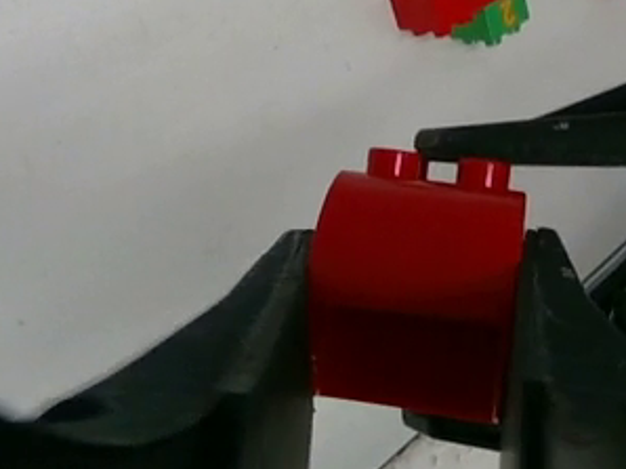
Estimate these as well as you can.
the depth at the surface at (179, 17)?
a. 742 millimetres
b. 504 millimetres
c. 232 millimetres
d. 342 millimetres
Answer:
d
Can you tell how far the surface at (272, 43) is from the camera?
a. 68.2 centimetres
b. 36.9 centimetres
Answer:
b
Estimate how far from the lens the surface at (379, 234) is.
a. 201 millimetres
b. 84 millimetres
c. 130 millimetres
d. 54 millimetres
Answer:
c
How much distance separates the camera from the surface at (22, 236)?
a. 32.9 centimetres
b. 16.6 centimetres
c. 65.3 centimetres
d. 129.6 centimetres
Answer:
a
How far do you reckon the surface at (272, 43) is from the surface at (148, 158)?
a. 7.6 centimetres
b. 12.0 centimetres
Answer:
a
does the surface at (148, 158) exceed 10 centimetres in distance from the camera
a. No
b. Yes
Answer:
b
